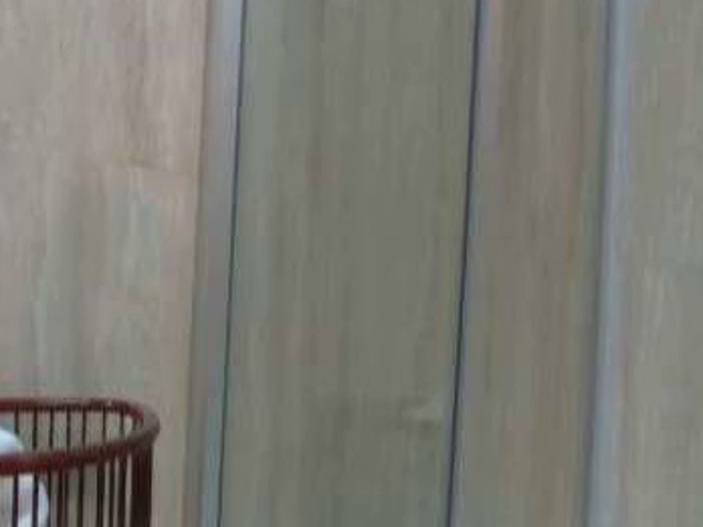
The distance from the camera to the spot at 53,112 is 63 cm.
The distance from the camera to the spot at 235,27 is 75 cm.
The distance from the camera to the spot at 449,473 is 96 cm.
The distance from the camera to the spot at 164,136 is 70 cm.
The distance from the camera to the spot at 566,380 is 114 cm.
